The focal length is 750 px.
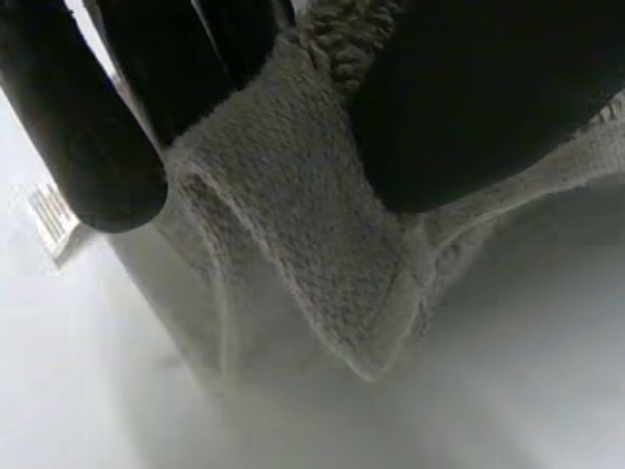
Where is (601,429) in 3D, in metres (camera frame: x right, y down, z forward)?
(0.080, 0.054, 0.207)

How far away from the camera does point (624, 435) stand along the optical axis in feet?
0.67

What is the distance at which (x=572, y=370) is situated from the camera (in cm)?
21.9

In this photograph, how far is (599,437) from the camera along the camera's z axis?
0.21 meters

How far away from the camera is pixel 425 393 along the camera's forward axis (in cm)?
23.1

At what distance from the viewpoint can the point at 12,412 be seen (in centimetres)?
28.7

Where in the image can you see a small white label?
(52, 221)

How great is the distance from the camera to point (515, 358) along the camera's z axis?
0.745ft

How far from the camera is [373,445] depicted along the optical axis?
0.746 ft

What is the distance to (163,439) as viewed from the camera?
25.5 centimetres
